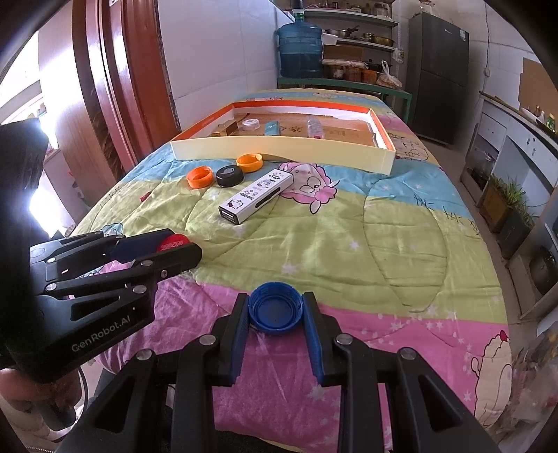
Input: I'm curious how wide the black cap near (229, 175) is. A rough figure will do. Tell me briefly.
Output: I'd say 29 mm.
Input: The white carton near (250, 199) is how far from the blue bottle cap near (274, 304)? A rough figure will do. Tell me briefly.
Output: Roughly 99 mm.
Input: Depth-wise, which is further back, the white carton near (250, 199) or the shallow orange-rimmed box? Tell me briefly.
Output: That would be the shallow orange-rimmed box.
